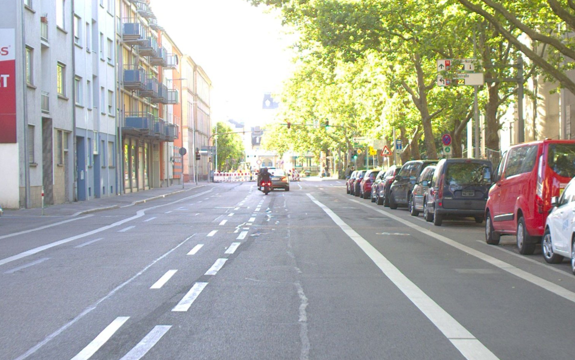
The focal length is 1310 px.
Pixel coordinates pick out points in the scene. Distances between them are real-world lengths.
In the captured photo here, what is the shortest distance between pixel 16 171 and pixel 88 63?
14.5 meters

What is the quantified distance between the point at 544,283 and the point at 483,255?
428 centimetres

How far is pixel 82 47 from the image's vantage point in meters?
58.1

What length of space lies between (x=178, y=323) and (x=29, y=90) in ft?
116

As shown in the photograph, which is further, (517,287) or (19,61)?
(19,61)

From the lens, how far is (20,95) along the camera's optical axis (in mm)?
46425

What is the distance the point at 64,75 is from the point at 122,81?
17051mm

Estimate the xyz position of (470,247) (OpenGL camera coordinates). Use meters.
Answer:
(3.15, -1.15, -22.58)

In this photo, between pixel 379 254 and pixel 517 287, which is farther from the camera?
pixel 379 254

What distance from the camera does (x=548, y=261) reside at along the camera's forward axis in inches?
779

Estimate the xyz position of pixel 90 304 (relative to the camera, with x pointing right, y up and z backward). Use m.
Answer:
(-2.07, -1.30, -13.71)

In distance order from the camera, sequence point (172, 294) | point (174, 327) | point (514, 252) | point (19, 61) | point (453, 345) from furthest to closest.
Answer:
point (19, 61) → point (514, 252) → point (172, 294) → point (174, 327) → point (453, 345)

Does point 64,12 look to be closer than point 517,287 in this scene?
No

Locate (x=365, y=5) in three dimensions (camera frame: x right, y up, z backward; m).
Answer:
(3.00, 6.63, -50.30)

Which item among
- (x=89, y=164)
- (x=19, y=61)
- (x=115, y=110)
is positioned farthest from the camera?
(x=115, y=110)

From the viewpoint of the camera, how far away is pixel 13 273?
17.9 meters

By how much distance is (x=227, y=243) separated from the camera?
75.1ft

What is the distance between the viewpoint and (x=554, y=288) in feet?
51.7

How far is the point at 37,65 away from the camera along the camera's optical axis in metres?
46.8

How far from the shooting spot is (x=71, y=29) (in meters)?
55.2

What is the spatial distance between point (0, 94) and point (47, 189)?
450 cm

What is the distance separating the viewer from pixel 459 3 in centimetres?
4466

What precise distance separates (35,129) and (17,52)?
282 centimetres
